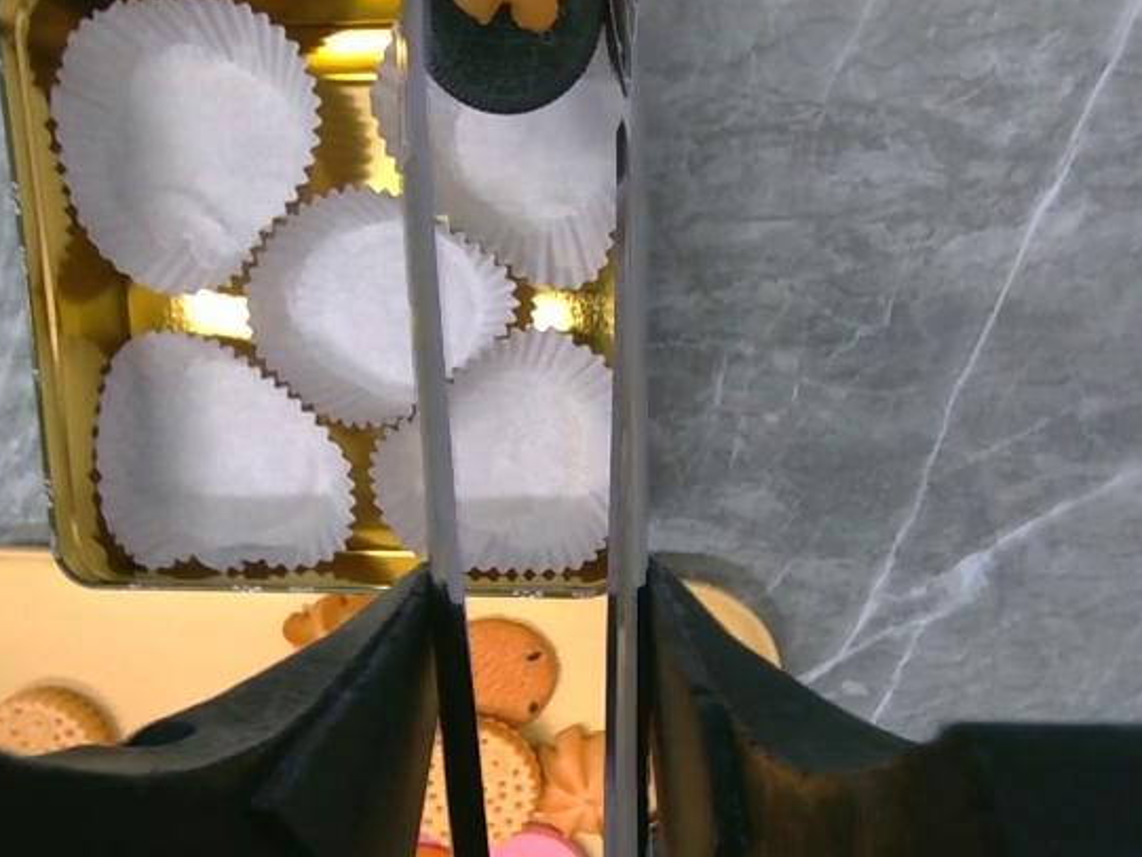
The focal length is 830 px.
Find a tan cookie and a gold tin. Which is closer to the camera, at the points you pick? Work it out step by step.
Tan cookie: at (516, 663), depth ≈ 28.4 cm
Gold tin: at (87, 307), depth ≈ 25.4 cm
Compare the depths: 25.4 < 28.4
Closer: gold tin
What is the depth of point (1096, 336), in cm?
26.4
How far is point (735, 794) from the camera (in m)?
0.07
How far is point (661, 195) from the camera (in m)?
0.27
